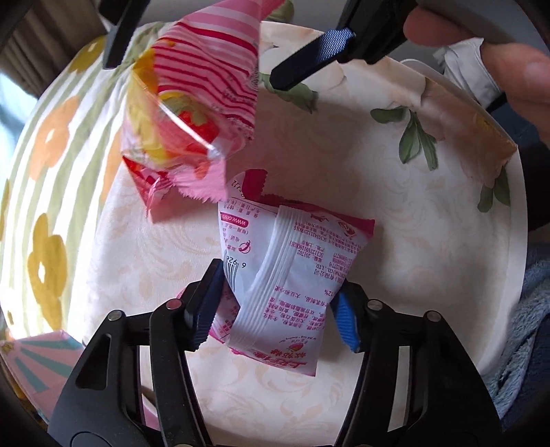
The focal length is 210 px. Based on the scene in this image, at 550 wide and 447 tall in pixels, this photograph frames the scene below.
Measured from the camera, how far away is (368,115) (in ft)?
0.491

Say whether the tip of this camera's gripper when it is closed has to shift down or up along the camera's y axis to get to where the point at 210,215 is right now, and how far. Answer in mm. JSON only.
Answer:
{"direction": "up", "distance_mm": 31}

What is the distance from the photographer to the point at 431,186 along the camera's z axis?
139 mm

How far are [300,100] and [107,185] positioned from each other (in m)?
0.328

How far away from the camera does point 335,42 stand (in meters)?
0.085

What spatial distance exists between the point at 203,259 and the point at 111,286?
0.278 ft

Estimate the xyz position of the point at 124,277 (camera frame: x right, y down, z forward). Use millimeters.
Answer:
(-109, 50, 120)

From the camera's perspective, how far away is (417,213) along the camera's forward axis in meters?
0.134

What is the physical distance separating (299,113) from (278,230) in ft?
0.323

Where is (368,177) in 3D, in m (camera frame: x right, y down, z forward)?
(0.066, -0.023, 0.139)

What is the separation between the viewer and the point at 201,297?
8.0 centimetres

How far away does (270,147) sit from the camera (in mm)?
141

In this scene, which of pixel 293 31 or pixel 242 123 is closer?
pixel 242 123

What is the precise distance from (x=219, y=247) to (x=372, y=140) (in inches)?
5.30

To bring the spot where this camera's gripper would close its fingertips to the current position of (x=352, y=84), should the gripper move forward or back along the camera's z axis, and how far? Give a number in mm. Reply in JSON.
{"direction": "forward", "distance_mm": 25}

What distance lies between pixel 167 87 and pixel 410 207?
16.3cm

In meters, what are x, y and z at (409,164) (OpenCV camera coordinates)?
(0.107, -0.036, 0.142)

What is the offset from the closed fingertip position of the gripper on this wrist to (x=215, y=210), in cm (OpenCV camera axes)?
(-3.8, -3.4, 0.1)

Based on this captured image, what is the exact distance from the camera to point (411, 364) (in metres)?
0.050

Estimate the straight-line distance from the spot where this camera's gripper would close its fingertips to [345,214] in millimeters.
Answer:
56

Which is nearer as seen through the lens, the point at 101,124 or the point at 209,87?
the point at 209,87

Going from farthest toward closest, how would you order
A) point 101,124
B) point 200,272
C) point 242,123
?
point 101,124 > point 200,272 > point 242,123

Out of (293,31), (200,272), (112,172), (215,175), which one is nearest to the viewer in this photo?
(215,175)

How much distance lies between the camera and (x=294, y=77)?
0.355 feet

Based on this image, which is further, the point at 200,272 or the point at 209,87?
the point at 200,272

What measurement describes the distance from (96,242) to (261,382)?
163 mm

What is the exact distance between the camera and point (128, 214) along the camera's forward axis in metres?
0.129
